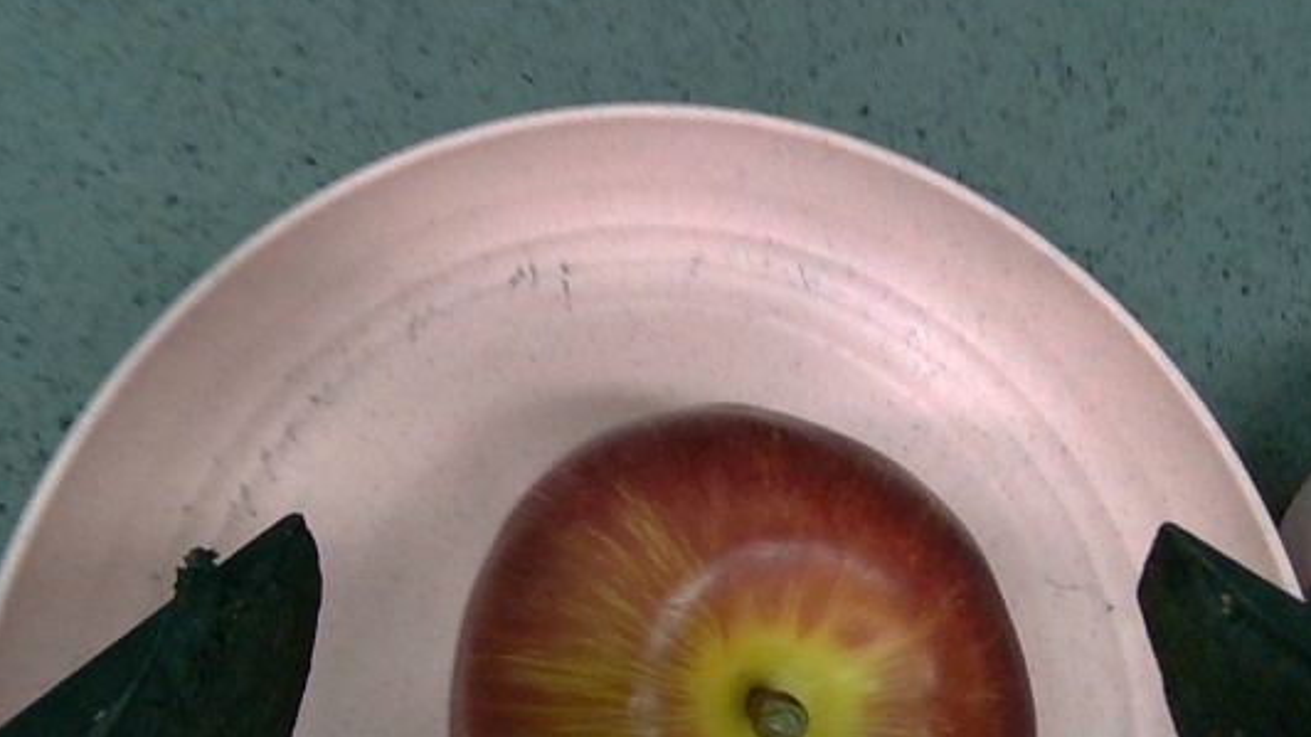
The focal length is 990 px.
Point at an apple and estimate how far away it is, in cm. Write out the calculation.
Position in the image: (742, 713)
Edges: (454, 679), (1026, 679)
Apparent size = 1026 - 454 = 572 px
Physical size ≈ 7.0 cm
Depth = focal length × physical size / apparent size = 990 × 7.0 / 572 = 12.1 cm
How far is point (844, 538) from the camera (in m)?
0.118
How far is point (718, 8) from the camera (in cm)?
24.0
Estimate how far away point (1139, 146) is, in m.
0.243
